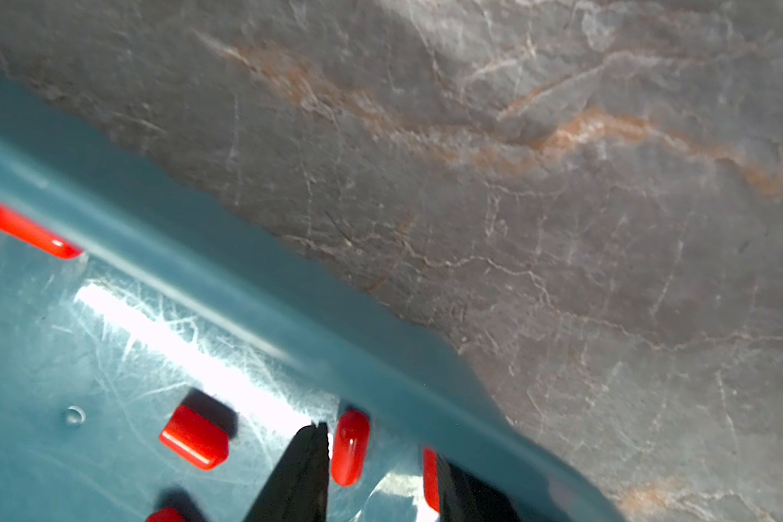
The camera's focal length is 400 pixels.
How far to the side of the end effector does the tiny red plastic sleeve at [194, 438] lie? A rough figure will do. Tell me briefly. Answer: My estimate is 5 cm left.
